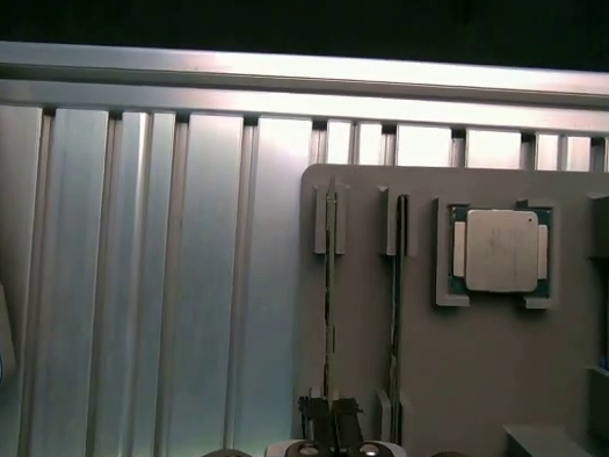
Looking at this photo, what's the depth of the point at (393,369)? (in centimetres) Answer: 24.3 centimetres
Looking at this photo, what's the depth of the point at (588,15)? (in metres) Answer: 1.130 metres
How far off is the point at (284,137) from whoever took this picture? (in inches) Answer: 10.4 inches
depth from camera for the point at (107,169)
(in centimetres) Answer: 26.6 centimetres
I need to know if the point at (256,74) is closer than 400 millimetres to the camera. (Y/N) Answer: Y
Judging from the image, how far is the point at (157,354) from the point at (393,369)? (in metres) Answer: 0.133 metres
